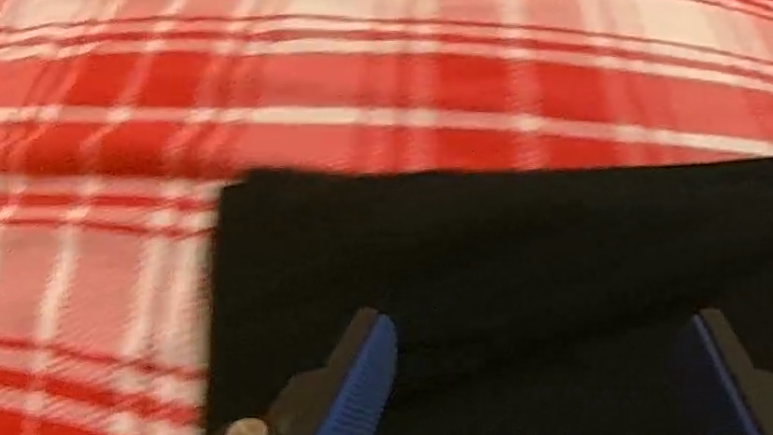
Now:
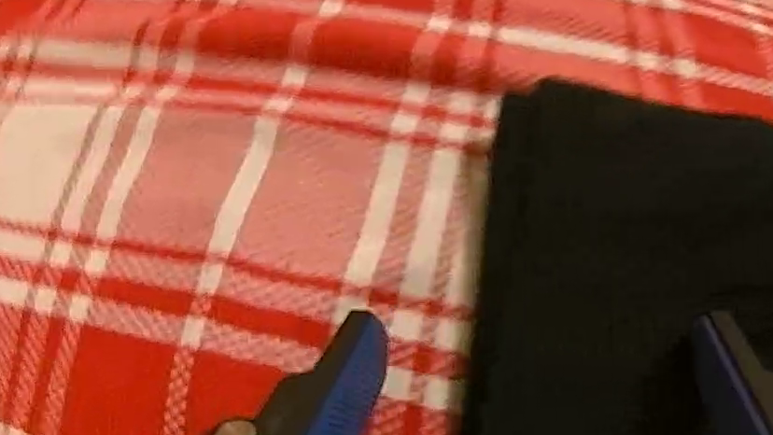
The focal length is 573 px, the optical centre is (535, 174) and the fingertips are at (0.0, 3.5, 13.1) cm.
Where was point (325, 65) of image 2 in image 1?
[112, 172]
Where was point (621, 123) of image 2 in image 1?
[298, 203]
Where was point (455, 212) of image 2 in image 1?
[198, 291]
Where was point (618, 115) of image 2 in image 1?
[296, 195]
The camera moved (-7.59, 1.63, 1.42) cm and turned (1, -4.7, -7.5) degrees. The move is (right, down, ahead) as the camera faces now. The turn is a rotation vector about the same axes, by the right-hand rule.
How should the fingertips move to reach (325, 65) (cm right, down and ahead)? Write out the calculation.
Same point in image 1: (112, 172)
Lens distortion: too large to triangulate
Depth by eye ≈ 16.5 cm
Right of the camera ≈ -6.5 cm
Down from the camera ≈ -3.3 cm
From the fingertips = (right, down, depth) − fingertips = (-6.5, -3.3, 16.5) − (0.0, 3.5, 13.1) = (-6.5, -6.8, 3.4) cm
Would closing now pinch that exact spot? no
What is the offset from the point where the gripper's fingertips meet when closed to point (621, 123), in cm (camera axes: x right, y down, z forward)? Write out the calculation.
Same point in image 1: (298, 203)
Lens distortion: small
Corrected for the turn = (298, 203) rotated by (-1, 4.7, 7.5) degrees = (349, 185)
Parallax in x = 349 − 621 = -272 px
Pixels from centre = 349 − 535 = -186 px
Depth = (focal length × move right − pixels from centre × move ahead) / parallax = (573 × (-7.59) − (-186) × 1.42) / (-272) = (-4349.07 − (-264.12)) / (-272) = -4084.95 / (-272) = 15.0 cm
Right of the camera = (x − centre x) × depth / focal length = (621 − 535) × 15.0 / 573 = 2.3 cm
Down from the camera = (y − centre y) × depth / focal length = (123 − 174) × 15.0 / 573 = -1.3 cm
From the fingertips = (right, down, depth) − fingertips = (2.3, -1.3, 15.0) − (0.0, 3.5, 13.1) = (2.3, -4.8, 1.9) cm
Would closing now pinch that exact spot? no
